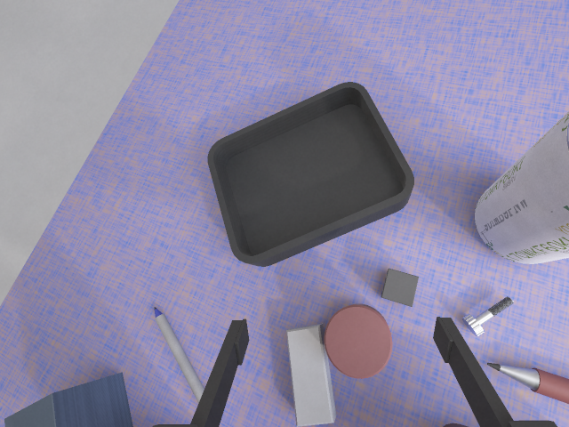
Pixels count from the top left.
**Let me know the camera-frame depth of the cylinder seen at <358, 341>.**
7.1 in.

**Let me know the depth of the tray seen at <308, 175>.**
10.1 in.

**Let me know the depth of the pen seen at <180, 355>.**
9.6 in.

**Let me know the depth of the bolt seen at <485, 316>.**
7.0 in.

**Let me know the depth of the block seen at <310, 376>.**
7.8 in.

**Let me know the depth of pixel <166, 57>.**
14.3 in.

